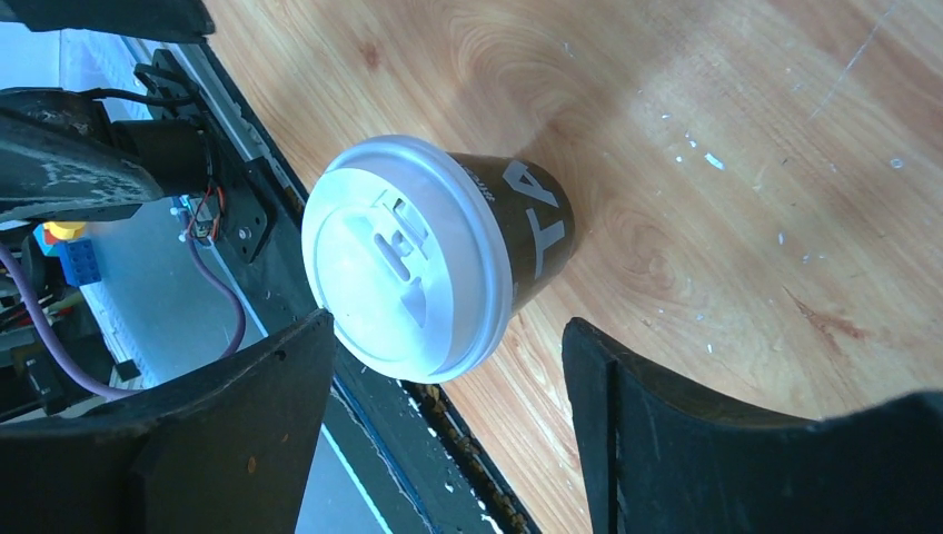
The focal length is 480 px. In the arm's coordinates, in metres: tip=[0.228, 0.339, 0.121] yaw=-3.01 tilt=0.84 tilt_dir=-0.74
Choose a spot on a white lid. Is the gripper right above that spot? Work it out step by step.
White lid: pixel (407, 266)
Going straight down, the gripper lands at: (451, 320)
Offset right in the image: about -0.015 m
Offset up in the image: about 0.016 m
Image right, in the arm's axes = (cos(yaw), sin(yaw)) = (cos(-3.01), sin(-3.01)) = (-0.991, -0.131)
Image up, in the arm's axes = (-sin(yaw), cos(yaw)) = (0.131, -0.991)
Move = offset right * image right + offset up * image up = -0.015 * (-0.991, -0.131) + 0.016 * (0.131, -0.991) = (0.017, -0.014) m
Target = tip + move = (0.228, 0.339) + (0.017, -0.014) = (0.245, 0.325) m
Length of the move = sqrt(0.017^2 + (-0.014)^2) = 0.022 m
Lined up (within 0.02 m)? 0.022 >= 0.02, so no
